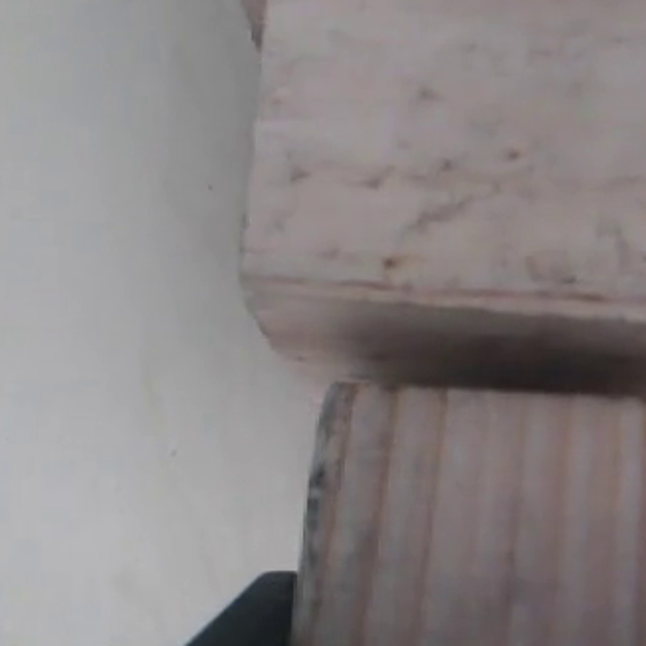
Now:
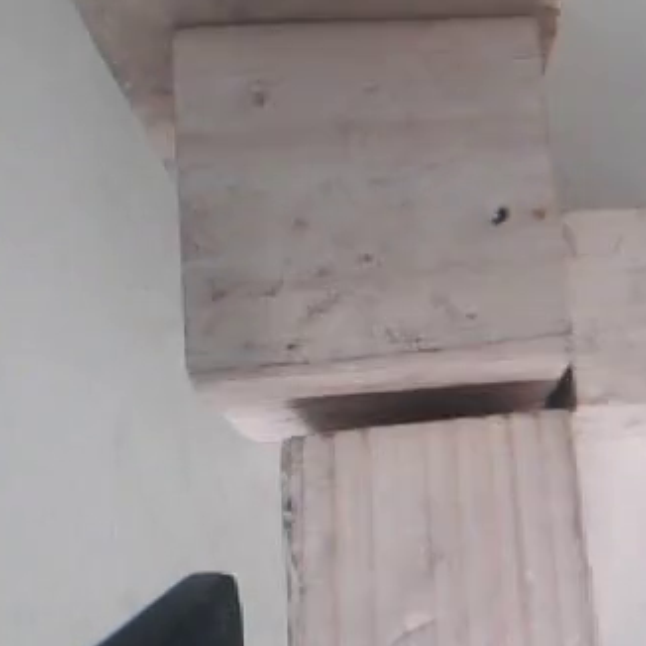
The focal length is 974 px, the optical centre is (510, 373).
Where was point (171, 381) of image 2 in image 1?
[218, 310]
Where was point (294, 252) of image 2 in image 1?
[412, 132]
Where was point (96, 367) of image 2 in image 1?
[128, 279]
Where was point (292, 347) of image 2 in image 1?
[391, 264]
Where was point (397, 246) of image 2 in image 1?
[557, 145]
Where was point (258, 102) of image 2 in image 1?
out of view
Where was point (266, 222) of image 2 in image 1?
[379, 86]
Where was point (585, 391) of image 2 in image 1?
out of view
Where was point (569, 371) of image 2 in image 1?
out of view
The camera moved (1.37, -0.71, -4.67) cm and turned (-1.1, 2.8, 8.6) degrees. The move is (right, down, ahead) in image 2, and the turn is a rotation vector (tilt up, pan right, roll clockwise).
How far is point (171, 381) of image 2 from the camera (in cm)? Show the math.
Match in image 1: (218, 310)
Lens distortion: small
With the camera's turn undone = (218, 310) rotated by (1.1, -2.8, -8.6) degrees = (157, 339)
Disparity in y = 339 − 381 = -42 px
Pixels from centre = 339 − 373 = -34 px
Depth = (focal length × move down − pixels from centre × move ahead) / disparity = (974 × (-0.71) − (-34) × (-4.67)) / (-42) = (-691.54 − 158.78) / (-42) = -850.32 / (-42) = 20.2 cm
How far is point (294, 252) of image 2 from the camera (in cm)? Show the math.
Match in image 1: (412, 132)
Lens distortion: small
With the camera's turn undone = (412, 132) rotated by (1.1, -2.8, -8.6) degrees = (326, 132)
Disparity in y = 132 − 252 = -120 px
Pixels from centre = 132 − 373 = -241 px
Depth = (focal length × move down − pixels from centre × move ahead) / disparity = (974 × (-0.71) − (-241) × (-4.67)) / (-120) = (-691.54 − 1125.47) / (-120) = -1817.01 / (-120) = 15.1 cm
